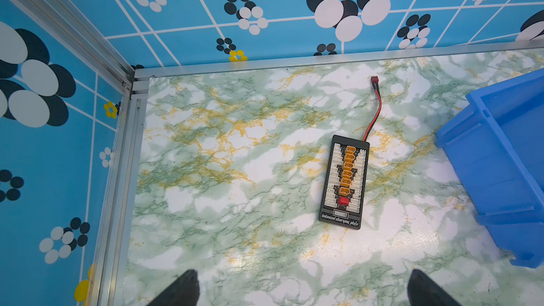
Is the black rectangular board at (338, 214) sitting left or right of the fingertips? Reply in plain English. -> Measured against the claw, the black rectangular board lies right.
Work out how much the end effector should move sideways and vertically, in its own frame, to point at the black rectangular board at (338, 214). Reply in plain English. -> The alignment correction needed for the black rectangular board at (338, 214) in the gripper's own frame is 0.066 m to the right and 0.138 m down.
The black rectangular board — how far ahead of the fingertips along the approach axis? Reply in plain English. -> The axial distance from the jaws to the black rectangular board is 0.207 m.
